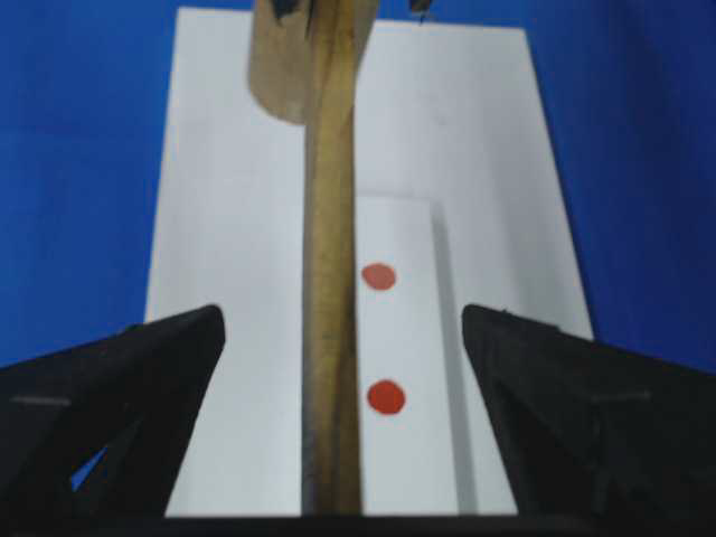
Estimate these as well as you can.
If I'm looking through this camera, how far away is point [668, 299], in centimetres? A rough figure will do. Somewhere near 38 cm.
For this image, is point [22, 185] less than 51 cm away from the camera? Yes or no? yes
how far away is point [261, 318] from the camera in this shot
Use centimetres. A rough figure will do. I'd say 35 cm.
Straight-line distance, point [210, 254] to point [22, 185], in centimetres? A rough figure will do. approx 11 cm
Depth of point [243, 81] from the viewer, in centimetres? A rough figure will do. Depth: 43 cm.
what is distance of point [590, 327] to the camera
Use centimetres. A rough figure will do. Approximately 37 cm.
